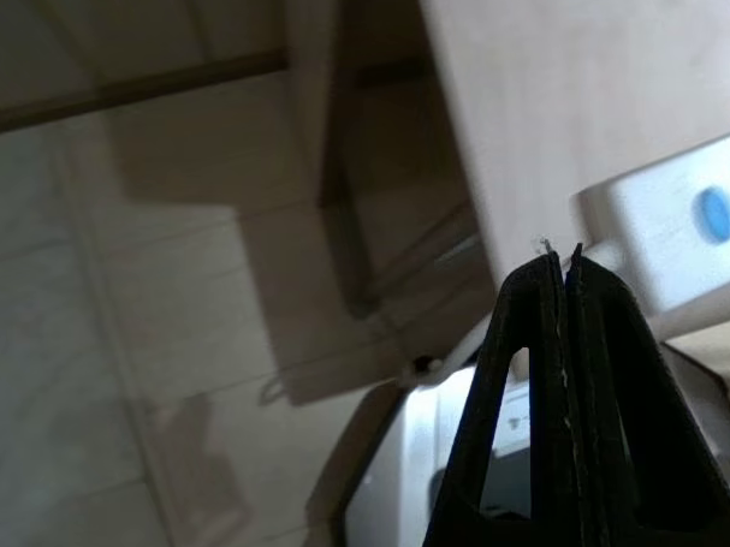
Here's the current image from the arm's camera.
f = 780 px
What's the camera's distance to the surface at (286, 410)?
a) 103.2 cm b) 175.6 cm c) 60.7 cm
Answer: a)
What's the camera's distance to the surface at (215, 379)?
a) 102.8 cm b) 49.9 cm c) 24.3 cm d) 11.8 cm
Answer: a)
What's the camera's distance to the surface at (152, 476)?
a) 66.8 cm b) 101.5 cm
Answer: b)
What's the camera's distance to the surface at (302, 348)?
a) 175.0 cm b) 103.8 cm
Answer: b)
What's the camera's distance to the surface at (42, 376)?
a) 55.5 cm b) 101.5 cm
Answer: b)
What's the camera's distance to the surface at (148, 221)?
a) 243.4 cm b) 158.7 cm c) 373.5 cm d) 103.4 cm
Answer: d)
